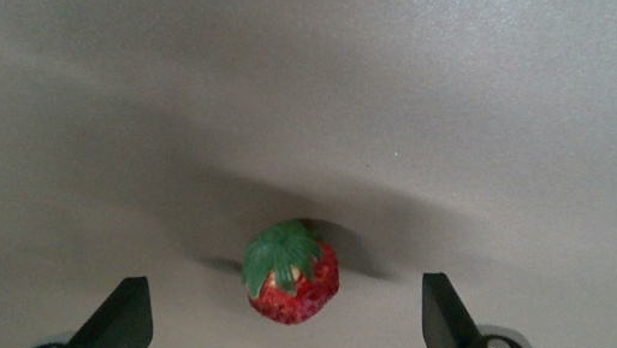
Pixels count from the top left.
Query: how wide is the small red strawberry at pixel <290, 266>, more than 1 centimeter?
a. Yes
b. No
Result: a. Yes
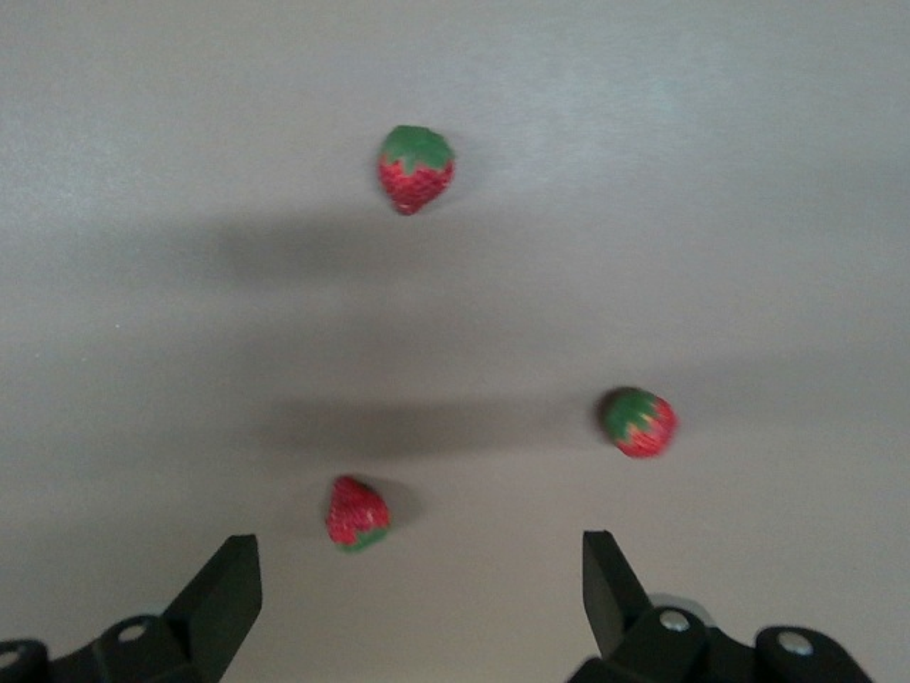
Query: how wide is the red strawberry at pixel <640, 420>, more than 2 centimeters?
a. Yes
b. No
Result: a. Yes
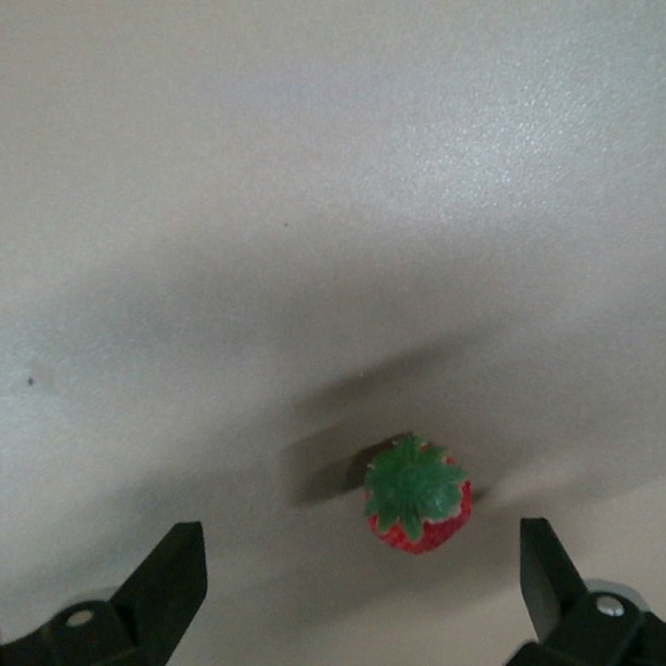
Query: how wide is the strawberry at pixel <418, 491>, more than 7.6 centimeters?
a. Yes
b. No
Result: b. No
